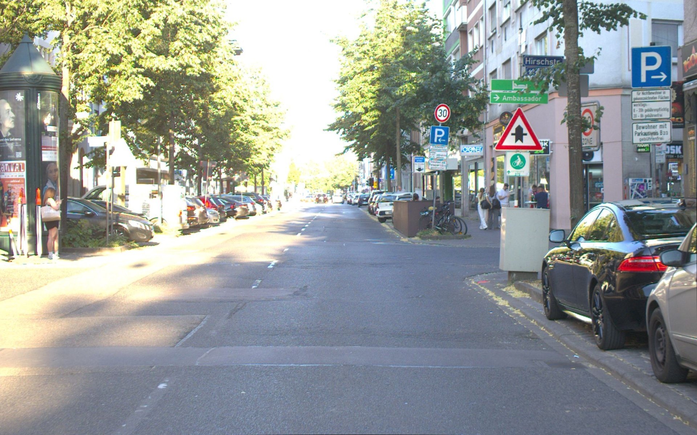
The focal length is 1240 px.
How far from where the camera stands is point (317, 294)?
1898 cm

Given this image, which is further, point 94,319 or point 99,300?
point 99,300

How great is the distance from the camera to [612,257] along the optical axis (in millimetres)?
11217

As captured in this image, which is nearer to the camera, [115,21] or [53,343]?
[53,343]

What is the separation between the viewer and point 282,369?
1088cm

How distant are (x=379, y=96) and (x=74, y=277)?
147ft

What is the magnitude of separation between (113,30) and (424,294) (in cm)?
1556

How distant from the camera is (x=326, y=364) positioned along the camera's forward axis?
11.1 metres

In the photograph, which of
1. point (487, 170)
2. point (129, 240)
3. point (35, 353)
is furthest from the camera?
point (487, 170)

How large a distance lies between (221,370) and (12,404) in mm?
2125

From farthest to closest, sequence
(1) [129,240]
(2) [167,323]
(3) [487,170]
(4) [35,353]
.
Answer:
(3) [487,170], (1) [129,240], (2) [167,323], (4) [35,353]

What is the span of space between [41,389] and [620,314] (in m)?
5.21

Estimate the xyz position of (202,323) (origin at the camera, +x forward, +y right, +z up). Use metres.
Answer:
(14.58, -1.69, -1.29)

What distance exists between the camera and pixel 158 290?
64.6ft

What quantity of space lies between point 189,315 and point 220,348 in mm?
3573

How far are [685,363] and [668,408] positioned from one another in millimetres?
481

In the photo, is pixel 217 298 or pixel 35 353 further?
pixel 217 298

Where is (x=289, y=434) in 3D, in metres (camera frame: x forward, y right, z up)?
(8.00, -0.36, -1.42)

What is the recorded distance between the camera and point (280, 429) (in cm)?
808

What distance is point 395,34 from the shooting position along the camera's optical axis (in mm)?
69468

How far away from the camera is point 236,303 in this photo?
17585mm

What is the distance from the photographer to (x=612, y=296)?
11.3 m

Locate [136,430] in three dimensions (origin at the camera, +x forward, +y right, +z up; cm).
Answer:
(805, -136, -140)
